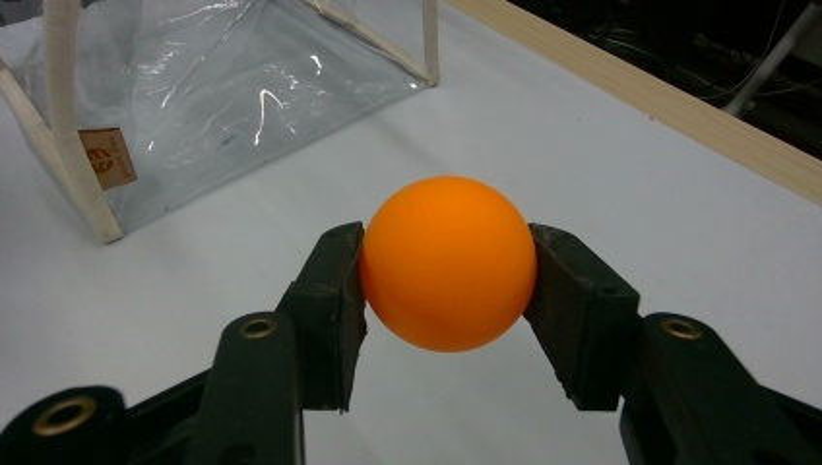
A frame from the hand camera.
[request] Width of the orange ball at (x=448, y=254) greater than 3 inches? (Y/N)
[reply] N
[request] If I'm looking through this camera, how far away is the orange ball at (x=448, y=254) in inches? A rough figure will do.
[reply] Its depth is about 3 inches.
